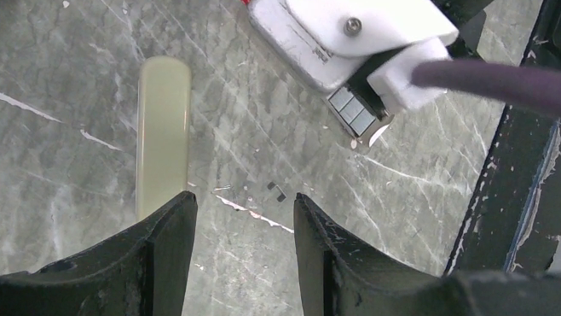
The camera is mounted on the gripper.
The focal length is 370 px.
* **the cream bar side-to-side offset:** Left: 4.7 cm.
* **the cream bar depth from viewpoint:** 20.3 cm.
